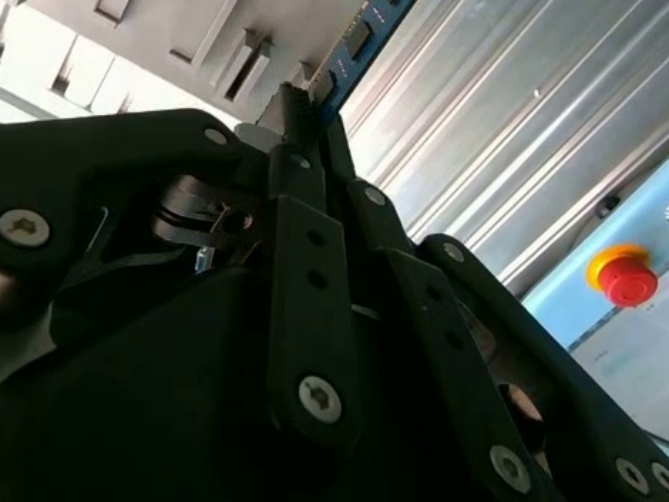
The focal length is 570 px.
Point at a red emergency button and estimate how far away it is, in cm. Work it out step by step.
Pixel: (617, 272)
Edges: (610, 249), (634, 305)
Apparent size = sqrt((634 - 610)**2 + (305 - 249)**2) = 61 px
Actual size ~ 3.4 cm
Distance from the camera = focal length * actual size / apparent size = 570 * 3.4 / 61 = 31.8 cm
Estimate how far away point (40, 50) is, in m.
0.318
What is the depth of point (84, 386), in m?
0.062
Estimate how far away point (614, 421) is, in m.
0.093
